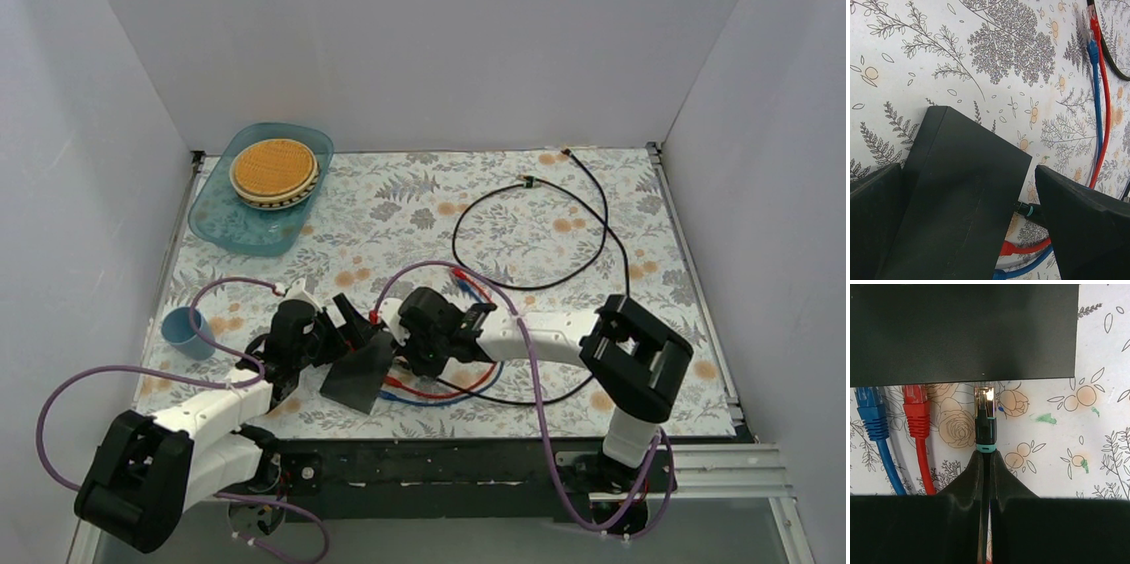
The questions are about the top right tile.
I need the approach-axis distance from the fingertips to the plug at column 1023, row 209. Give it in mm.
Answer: Along the tool axis, the plug at column 1023, row 209 sits beyond the tool tip by 10 mm.
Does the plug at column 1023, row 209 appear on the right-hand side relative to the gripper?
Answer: yep
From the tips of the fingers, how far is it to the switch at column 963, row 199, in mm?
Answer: The separation between the fingertips and the switch at column 963, row 199 measures 22 mm.
